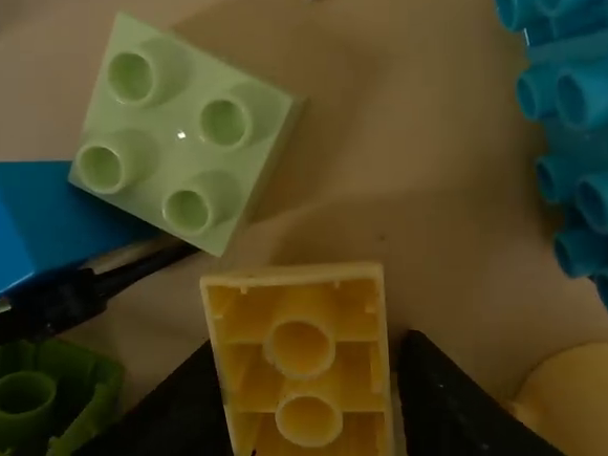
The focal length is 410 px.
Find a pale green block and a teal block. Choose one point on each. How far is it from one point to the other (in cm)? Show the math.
Pale green block: at (183, 131), depth ≈ 6.8 cm
Teal block: at (593, 127), depth ≈ 5.6 cm
Gap across the image ≈ 6.0 cm
Depth gap = 6.8 - 5.6 = 1.2 cm
Distance = √(gap across the image² + depth gap²) = √(6.0² + 1.2²) = 6.1 cm
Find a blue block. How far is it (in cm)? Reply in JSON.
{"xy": [48, 221], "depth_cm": 7.0}
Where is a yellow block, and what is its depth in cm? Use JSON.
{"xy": [304, 356], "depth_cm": 7.8}
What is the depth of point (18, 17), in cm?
8.7
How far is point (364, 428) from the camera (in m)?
0.084
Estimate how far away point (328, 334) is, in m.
0.074
